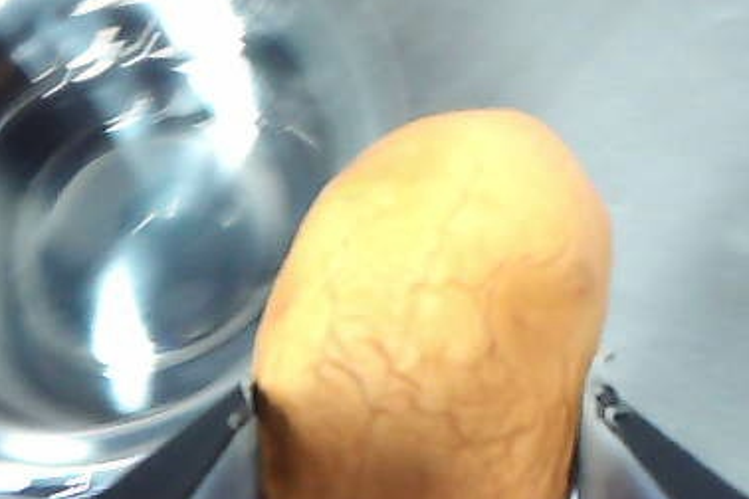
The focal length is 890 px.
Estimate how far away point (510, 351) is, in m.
0.11
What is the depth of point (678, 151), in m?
0.51
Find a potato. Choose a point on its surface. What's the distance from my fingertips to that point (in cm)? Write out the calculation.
Where the fingertips would meet: pixel (419, 405), depth ≈ 13.4 cm
Potato: pixel (432, 325), depth ≈ 11.2 cm
Ahead = object depth - fingertip depth = 11.2 - 13.4 = -2.2 cm
Right of the fingertips ≈ 0.2 cm
Down from the fingertips ≈ -1.4 cm
Distance = √(ahead² + right² + down²) = √((-2.2)² + 0.2² + (-1.4)²) = 2.6 cm
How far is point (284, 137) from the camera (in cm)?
43.4
